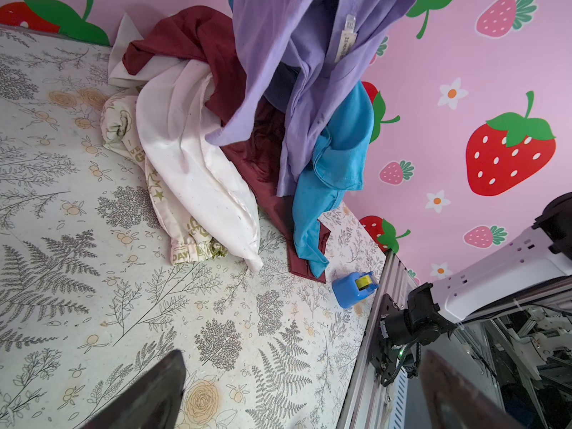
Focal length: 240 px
Shift needed to aim at the sewn label at (345, 40), excluding any forward motion? It may not be in the frame, in which case answer n/a.

Right: 1.9 in, up: 5.4 in

Where in the image can you see a cream printed fabric? It may not be in the frame, in which case answer n/a.

(123, 129)

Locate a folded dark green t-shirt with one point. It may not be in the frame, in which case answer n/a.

n/a

